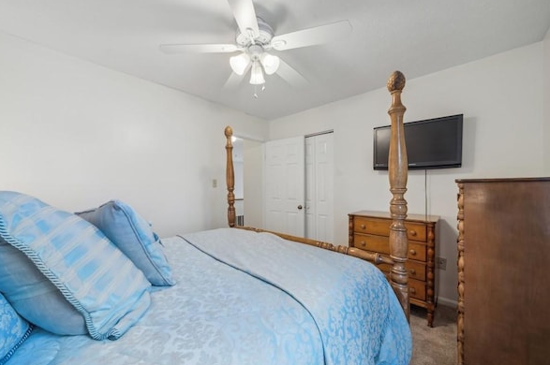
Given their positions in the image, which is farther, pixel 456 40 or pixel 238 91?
pixel 238 91

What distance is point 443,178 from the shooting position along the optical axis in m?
2.36

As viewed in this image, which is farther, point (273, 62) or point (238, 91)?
point (238, 91)

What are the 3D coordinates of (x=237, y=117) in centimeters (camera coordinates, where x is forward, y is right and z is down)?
(348, -63, -106)

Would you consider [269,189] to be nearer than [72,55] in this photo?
No

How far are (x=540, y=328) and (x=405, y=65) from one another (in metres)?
2.25

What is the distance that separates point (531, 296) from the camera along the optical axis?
110 cm

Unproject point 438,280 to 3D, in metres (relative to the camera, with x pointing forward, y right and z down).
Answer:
(2.33, 1.74, 1.06)

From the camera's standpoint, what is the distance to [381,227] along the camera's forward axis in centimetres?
231

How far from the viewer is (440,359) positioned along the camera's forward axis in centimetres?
158

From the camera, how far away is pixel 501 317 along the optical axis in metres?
1.18

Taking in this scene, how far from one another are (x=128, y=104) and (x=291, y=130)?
2.41 m

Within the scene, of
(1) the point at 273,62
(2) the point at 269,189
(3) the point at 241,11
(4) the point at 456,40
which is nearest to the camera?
(3) the point at 241,11

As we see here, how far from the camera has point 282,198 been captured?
12.0ft

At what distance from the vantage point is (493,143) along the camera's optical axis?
2138 mm

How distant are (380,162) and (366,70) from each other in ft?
3.46

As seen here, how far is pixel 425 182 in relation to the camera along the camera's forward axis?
8.08ft

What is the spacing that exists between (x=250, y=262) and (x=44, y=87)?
2.39 meters

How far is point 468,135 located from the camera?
2.24 meters

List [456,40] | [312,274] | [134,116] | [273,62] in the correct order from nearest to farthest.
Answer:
[312,274], [273,62], [456,40], [134,116]

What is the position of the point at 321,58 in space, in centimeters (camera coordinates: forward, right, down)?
(209, 44, -118)

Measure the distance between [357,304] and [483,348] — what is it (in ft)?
3.19

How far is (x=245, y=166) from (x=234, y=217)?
6.66ft
